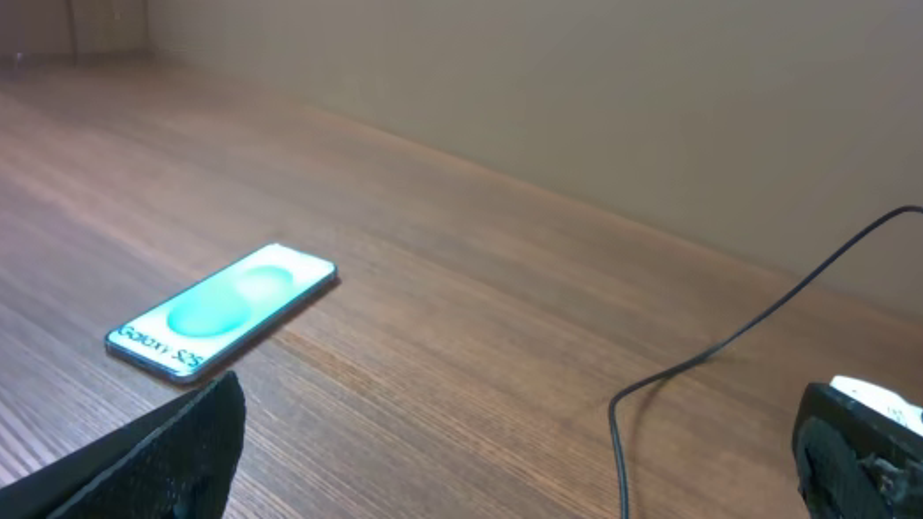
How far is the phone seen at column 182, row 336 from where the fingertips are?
335 mm.
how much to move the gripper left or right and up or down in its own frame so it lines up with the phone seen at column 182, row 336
Left 211 mm; down 152 mm.
